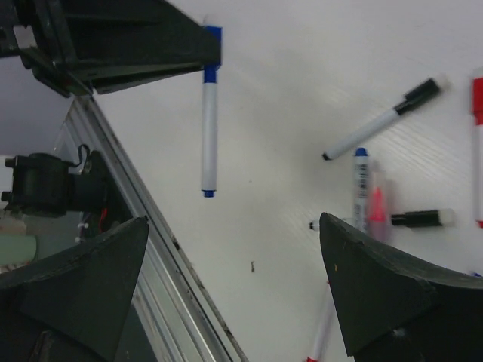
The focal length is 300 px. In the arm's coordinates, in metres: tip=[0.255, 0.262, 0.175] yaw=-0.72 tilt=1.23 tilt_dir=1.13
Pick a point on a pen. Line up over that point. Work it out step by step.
Pen: at (432, 87)
Going straight down, the gripper lands at: (341, 237)
Offset right in the picture ≈ 0.087 m
Offset up in the picture ≈ 0.104 m
Picture right, in the arm's axes = (cos(yaw), sin(yaw)) = (cos(-0.72), sin(-0.72)) = (0.752, -0.659)
Picture up, in the arm's axes = (-sin(yaw), cos(yaw)) = (0.659, 0.752)
Move = offset right × picture right + offset up × picture up = 0.087 × (0.752, -0.659) + 0.104 × (0.659, 0.752) = (0.134, 0.021) m
New position = tip + move = (0.255, 0.262) + (0.134, 0.021) = (0.389, 0.283) m
Distance to move = √(0.134² + 0.021²) = 0.136 m
Lined up before moving (within 0.02 m)? 0.136 ≥ 0.02, so no
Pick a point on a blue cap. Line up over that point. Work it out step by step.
Blue cap: at (361, 151)
Going straight down, the gripper lands at: (341, 237)
Offset right in the picture ≈ 0.032 m
Offset up in the picture ≈ 0.063 m
Picture right, in the arm's axes = (cos(yaw), sin(yaw)) = (cos(-0.72), sin(-0.72)) = (0.752, -0.659)
Picture up, in the arm's axes = (-sin(yaw), cos(yaw)) = (0.659, 0.752)
Move = offset right × picture right + offset up × picture up = 0.032 × (0.752, -0.659) + 0.063 × (0.659, 0.752) = (0.066, 0.026) m
New position = tip + move = (0.255, 0.262) + (0.066, 0.026) = (0.321, 0.288) m
Distance to move = √(0.066² + 0.026²) = 0.071 m
Lined up before moving (within 0.02 m)? 0.071 ≥ 0.02, so no
